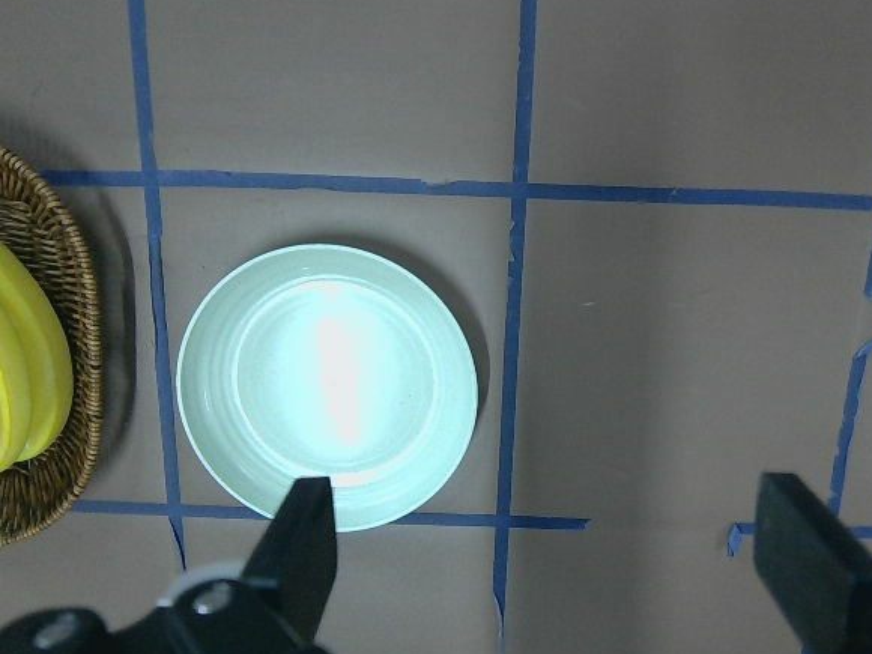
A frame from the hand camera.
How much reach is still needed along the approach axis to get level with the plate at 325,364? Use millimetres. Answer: 310 mm
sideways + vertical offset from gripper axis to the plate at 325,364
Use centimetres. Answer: 13.2 cm left; 5.5 cm down
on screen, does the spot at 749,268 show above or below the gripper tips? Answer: above
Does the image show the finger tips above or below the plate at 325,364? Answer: below
